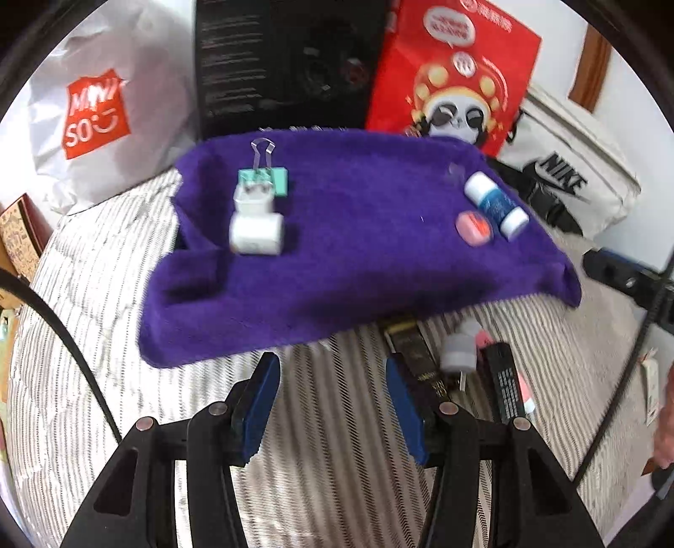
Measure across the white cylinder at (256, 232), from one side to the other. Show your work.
Physical span ≈ 2.5 cm
Opposite edges: (256, 215), (256, 254)
Span in the image = 254 − 215 = 39 px
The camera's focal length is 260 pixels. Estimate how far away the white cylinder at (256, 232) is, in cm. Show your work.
Depth = focal length × physical span ÷ span in the image = 260 × 2.5 ÷ 39 = 16.7 cm
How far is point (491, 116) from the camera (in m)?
0.253
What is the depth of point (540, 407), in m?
0.133
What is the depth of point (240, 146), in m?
0.219
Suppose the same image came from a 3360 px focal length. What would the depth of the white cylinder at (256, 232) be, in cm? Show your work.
Depth = focal length × physical span ÷ span in the image = 3360 × 2.5 ÷ 39 = 215.4 cm
